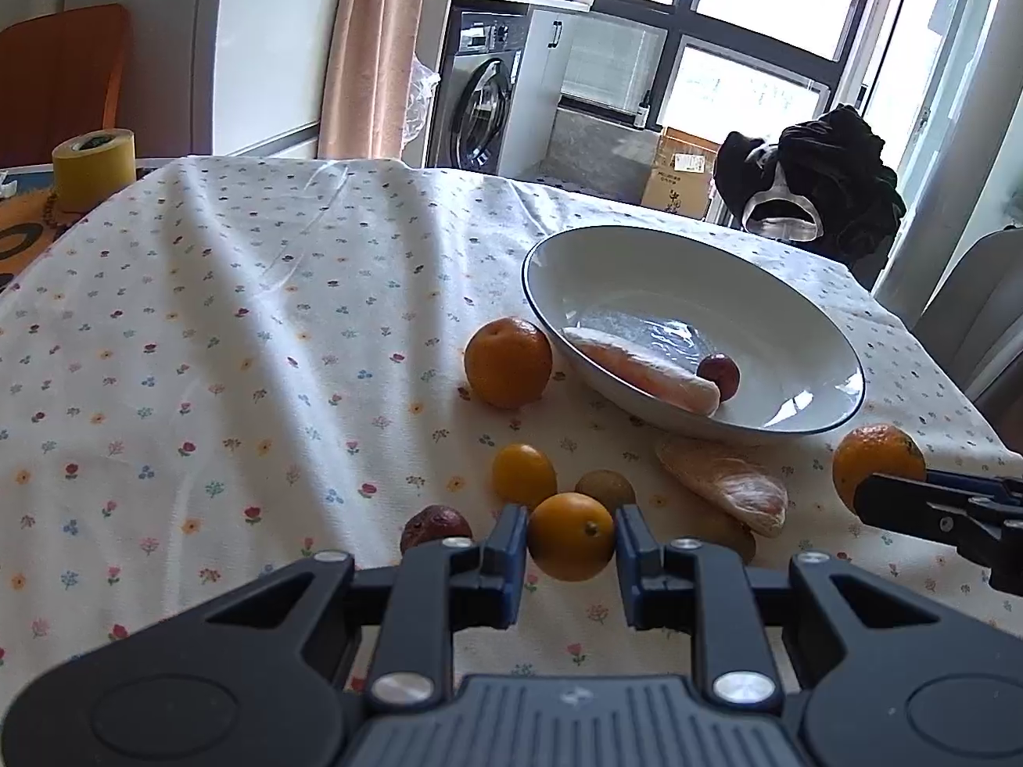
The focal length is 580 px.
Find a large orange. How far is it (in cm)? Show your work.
Position in the image: (508, 361)
Edge pixels: (508, 317), (508, 408)
Size in the image = 408 − 317 = 91 px
True size ≈ 4.2 cm
Distance = focal length × true size ÷ size in the image = 580 × 4.2 ÷ 91 = 26.8 cm
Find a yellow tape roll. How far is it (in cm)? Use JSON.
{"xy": [95, 163], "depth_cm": 32.3}
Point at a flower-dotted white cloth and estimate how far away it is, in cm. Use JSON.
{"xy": [221, 382], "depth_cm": 23.6}
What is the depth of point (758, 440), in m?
0.26
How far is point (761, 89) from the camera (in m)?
2.49
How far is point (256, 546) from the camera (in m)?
0.18
